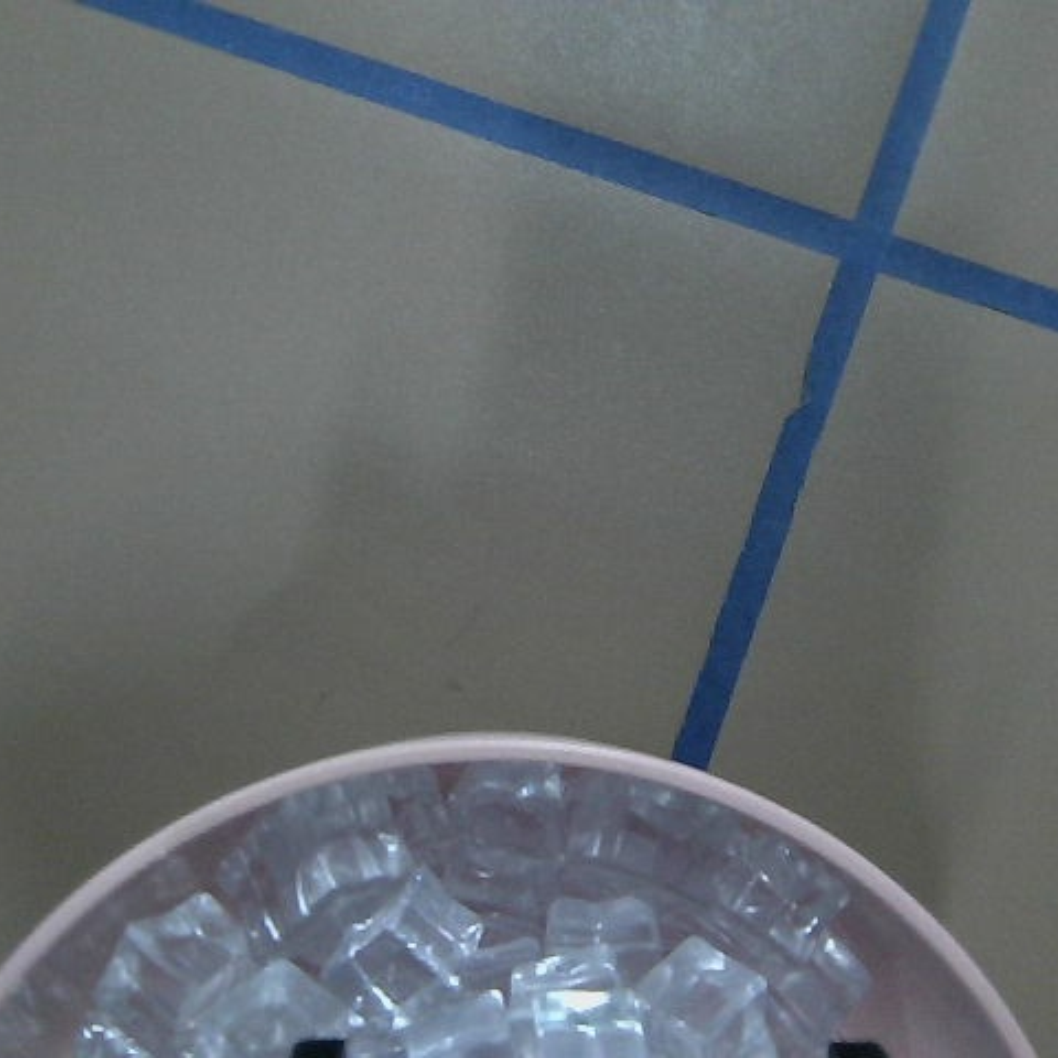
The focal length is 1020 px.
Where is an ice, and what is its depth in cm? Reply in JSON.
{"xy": [702, 997], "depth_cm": 20.3}
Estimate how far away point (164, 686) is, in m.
0.259
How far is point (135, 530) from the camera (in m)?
0.258
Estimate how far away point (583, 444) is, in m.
0.259
